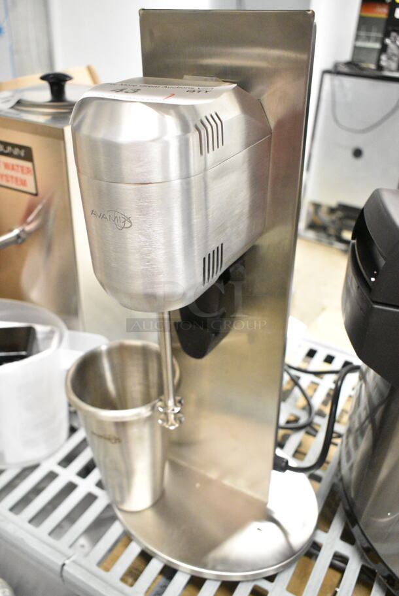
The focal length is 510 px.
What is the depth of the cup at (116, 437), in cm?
56.1
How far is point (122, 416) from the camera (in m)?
0.505
